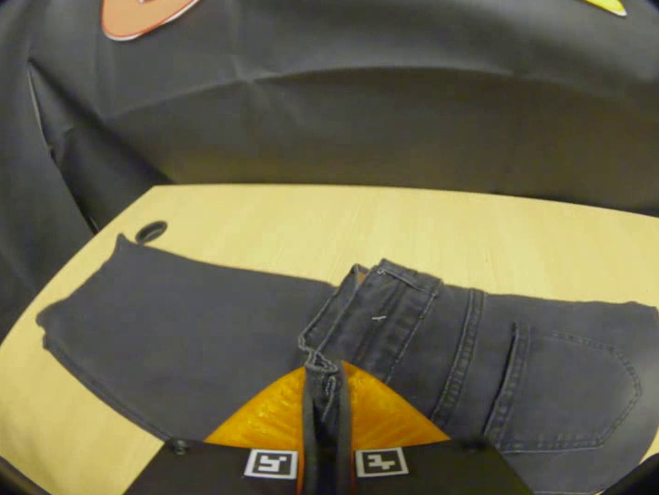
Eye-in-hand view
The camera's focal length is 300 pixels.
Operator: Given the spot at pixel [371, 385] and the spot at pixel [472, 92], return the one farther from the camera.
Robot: spot at pixel [472, 92]
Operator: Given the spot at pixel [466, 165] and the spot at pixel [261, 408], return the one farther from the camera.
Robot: spot at pixel [466, 165]
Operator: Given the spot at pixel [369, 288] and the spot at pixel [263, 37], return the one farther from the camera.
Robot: spot at pixel [263, 37]
